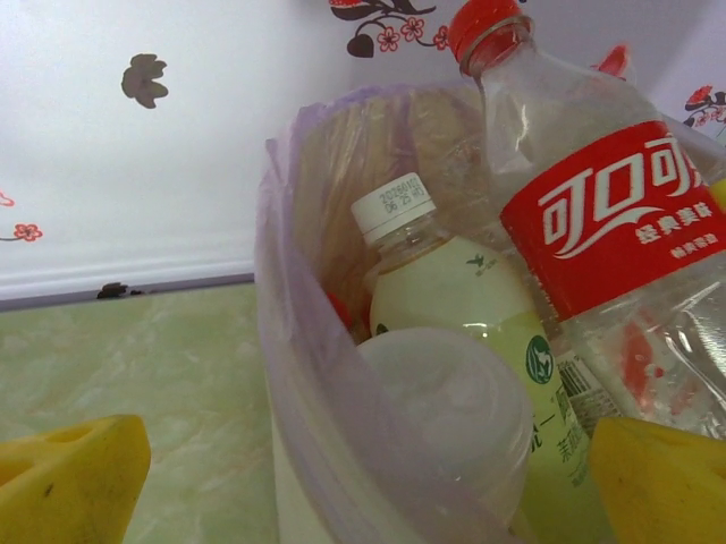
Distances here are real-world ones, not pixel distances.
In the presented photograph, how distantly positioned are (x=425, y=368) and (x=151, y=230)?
1.277ft

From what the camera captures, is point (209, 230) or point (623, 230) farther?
point (209, 230)

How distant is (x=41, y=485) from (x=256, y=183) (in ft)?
1.294

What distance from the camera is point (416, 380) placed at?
4.83 inches

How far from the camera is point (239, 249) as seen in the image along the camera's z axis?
1.604 ft

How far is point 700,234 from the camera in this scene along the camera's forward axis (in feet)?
0.437

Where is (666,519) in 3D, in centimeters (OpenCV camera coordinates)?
(4.8, 3.9, 7.0)

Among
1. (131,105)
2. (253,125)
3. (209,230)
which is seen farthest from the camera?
(209,230)

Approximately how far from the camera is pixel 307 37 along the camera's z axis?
0.358 m

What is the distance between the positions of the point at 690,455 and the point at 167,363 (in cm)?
42.4

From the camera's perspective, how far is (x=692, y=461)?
0.068m

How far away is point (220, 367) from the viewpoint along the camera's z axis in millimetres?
425

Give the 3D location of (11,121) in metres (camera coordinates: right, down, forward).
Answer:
(-0.263, -0.112, 0.330)

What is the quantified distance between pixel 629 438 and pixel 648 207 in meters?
0.087

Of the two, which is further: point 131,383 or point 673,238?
point 131,383

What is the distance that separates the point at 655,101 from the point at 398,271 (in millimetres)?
548

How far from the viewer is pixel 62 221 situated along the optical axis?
15.68 inches

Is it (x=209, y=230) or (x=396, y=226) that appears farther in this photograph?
(x=209, y=230)

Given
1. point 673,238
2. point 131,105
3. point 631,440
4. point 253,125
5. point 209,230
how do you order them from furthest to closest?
point 209,230, point 253,125, point 131,105, point 673,238, point 631,440

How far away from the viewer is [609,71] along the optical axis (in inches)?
18.95

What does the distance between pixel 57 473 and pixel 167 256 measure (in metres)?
0.427

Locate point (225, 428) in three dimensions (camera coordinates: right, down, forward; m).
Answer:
(-0.120, 0.137, 0.386)

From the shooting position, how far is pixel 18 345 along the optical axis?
403 mm
